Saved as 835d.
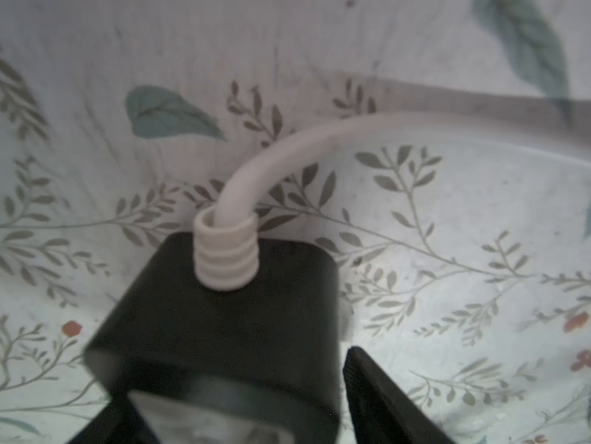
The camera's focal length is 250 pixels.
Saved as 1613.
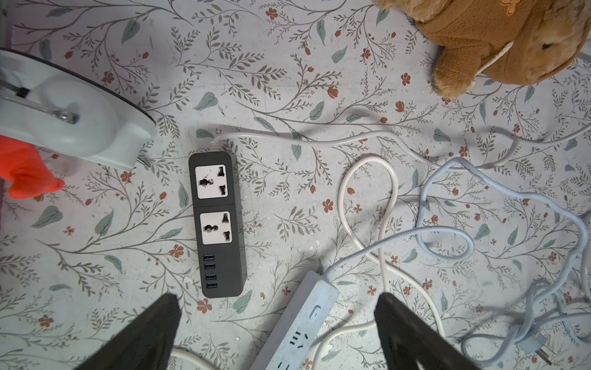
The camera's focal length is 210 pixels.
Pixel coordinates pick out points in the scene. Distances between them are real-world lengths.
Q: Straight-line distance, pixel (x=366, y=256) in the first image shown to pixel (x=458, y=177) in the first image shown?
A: That's roughly 31 millimeters.
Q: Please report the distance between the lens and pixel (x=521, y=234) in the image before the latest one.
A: 82 millimeters.
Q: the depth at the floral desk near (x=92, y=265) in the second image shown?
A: It's about 240 millimeters away.
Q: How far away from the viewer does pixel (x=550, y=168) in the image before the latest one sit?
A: It's roughly 72 millimeters from the lens.
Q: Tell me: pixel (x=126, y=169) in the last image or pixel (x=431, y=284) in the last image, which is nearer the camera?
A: Pixel (x=126, y=169) in the last image, I think.
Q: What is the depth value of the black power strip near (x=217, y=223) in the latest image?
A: That's 234 millimeters.
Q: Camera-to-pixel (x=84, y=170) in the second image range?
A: That's 237 millimeters.
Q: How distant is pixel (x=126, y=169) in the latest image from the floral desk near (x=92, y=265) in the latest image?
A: About 139 millimeters, straight-line.
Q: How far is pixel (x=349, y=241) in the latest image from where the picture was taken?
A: Roughly 302 millimeters from the viewpoint.
